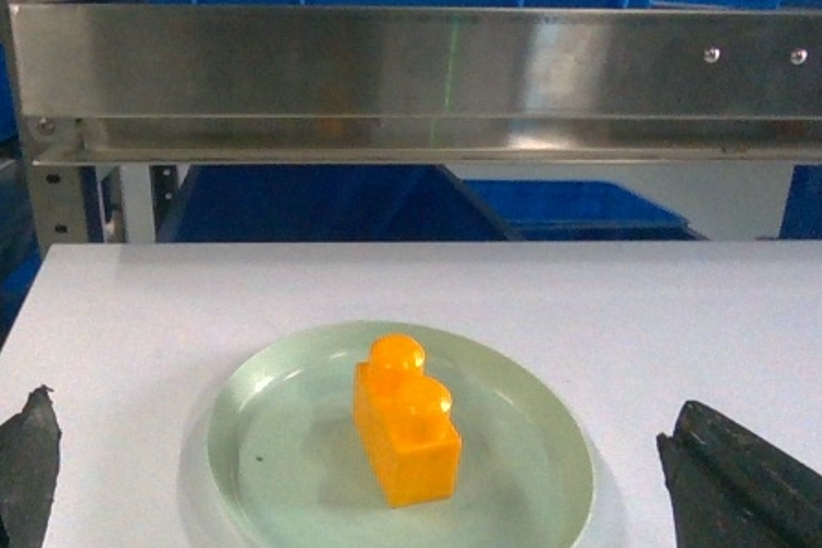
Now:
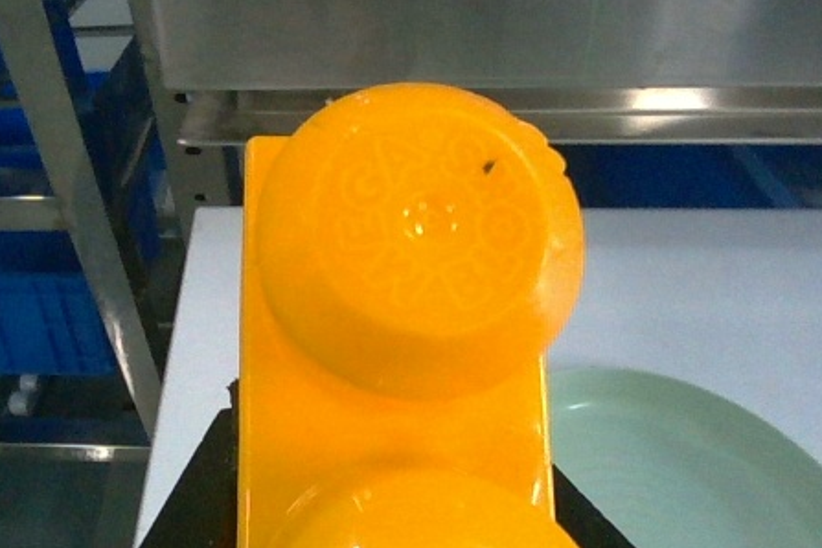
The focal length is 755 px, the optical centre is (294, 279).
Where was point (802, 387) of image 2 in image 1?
[522, 338]
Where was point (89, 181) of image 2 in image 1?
out of view
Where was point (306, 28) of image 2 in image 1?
[130, 68]
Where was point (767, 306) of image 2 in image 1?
[502, 295]
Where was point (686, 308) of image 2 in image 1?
[440, 296]
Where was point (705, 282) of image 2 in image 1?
[457, 282]
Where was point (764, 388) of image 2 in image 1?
[493, 340]
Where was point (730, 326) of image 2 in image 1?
[473, 306]
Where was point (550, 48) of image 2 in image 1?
[307, 85]
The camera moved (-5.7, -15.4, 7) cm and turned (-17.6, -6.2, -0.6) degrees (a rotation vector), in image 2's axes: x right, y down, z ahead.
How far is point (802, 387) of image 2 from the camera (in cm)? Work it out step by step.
Match in image 1: (522, 338)
Lens distortion: small
Corrected for the turn = (522, 338) rotated by (17.6, 6.2, 0.6) degrees = (622, 103)
Disparity in y = 103 - 387 = -284 px
Pixels from centre = 103 - 279 = -176 px
Depth = (focal length · move down - pixels from centre · move ahead) / disparity = (755 · (-15.4) - (-176) · 7) / (-284) = (-11627 - (-1232)) / (-284) = -10395 / (-284) = 36.6 cm
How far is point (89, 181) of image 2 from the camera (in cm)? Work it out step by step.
Match in image 1: out of view, so can't triangulate
Estimated depth ≈ 56.3 cm
